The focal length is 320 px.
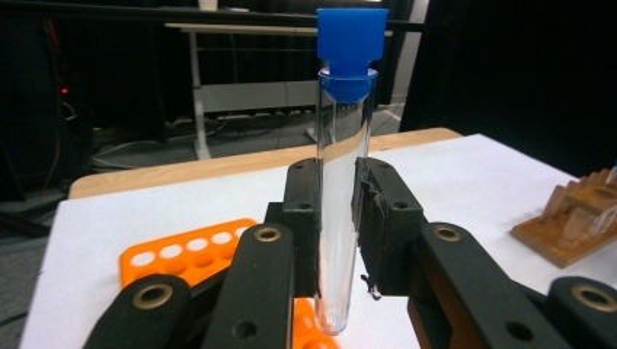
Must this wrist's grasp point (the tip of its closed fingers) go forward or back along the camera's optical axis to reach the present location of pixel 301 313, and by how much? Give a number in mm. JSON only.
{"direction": "forward", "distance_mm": 121}

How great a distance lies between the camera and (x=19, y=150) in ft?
3.744

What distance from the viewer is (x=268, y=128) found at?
89.05 inches

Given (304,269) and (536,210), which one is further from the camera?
(536,210)

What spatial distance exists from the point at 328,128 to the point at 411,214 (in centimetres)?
2.7

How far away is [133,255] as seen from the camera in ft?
0.880

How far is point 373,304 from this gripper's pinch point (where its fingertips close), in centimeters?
23.0

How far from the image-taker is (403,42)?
2.638 meters

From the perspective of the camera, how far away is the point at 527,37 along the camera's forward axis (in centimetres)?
105.7

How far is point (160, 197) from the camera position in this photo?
422 mm

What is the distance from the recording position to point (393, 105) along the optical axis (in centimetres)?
290.2

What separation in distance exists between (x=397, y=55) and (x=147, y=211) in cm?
267.4

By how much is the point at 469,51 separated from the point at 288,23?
0.755 meters

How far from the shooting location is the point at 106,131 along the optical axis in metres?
1.927

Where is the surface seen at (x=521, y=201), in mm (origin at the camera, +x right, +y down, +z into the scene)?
(335, 41, 494)

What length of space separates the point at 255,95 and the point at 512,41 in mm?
1293

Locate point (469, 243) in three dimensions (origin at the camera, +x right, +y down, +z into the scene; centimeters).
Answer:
(3.4, 1.4, 6.6)

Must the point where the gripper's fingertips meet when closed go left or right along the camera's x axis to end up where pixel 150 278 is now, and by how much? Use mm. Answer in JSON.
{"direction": "left", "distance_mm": 40}

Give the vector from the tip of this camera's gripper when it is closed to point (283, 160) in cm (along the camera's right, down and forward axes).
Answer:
(-5.7, -3.4, 46.7)

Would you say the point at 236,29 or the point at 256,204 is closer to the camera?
the point at 256,204

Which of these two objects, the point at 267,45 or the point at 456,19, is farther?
the point at 267,45

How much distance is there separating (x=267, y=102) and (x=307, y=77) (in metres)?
0.483

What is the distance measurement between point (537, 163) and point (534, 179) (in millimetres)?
82

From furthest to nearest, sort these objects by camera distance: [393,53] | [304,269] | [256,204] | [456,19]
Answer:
1. [393,53]
2. [456,19]
3. [256,204]
4. [304,269]

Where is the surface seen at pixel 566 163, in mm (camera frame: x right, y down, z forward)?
(819, -37, 996)

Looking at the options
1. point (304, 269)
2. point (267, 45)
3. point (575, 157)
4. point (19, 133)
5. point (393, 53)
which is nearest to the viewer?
point (304, 269)

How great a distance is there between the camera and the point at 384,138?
28.06 inches
